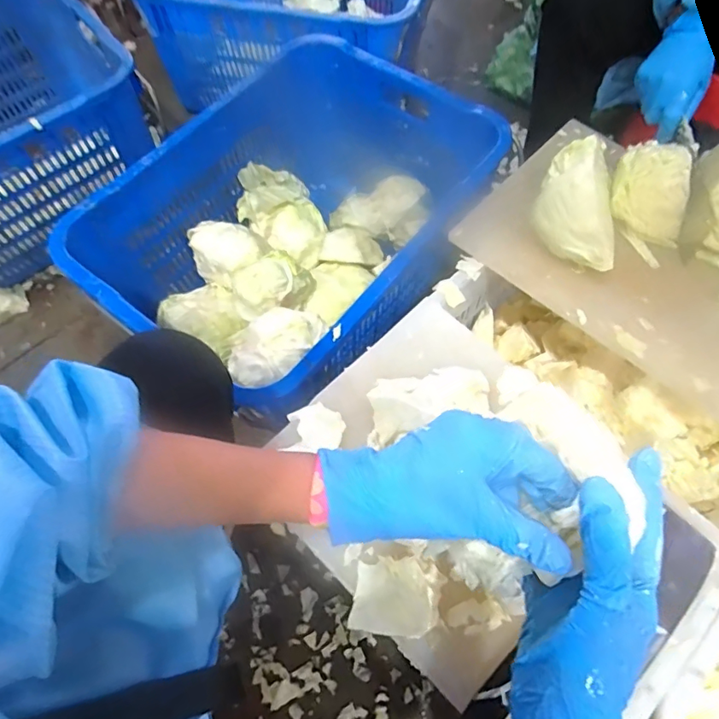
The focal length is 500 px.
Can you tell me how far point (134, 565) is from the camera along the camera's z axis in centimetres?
36.2

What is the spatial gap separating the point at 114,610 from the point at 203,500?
0.129m

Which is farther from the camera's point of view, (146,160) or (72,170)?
(72,170)

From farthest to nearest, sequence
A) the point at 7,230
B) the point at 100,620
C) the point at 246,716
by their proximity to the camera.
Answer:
the point at 7,230 → the point at 246,716 → the point at 100,620

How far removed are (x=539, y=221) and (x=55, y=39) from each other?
3.644 feet

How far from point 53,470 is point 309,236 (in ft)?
2.387

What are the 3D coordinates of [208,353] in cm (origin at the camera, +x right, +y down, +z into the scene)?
(-13.8, -0.5, 45.8)

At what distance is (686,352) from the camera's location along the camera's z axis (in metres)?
0.589

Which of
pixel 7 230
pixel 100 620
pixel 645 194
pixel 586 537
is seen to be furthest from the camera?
pixel 7 230

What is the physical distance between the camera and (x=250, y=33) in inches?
41.37

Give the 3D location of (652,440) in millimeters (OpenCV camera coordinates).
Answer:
(340, 94, 579)

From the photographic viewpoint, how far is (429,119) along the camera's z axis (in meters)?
0.915

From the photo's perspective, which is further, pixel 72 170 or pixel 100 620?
pixel 72 170

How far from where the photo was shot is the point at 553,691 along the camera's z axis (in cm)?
26.3

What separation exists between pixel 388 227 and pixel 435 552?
2.187ft

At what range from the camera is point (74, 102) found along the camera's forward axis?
32.61 inches

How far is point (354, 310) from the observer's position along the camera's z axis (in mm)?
635

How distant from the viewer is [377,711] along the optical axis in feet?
2.279

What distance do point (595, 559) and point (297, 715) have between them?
0.613 meters

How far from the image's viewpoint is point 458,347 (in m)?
0.593

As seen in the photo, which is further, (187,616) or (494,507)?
(187,616)

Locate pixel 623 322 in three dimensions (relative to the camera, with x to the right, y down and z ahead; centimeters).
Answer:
(32.3, -4.5, 61.1)

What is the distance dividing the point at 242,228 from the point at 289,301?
6.22 inches
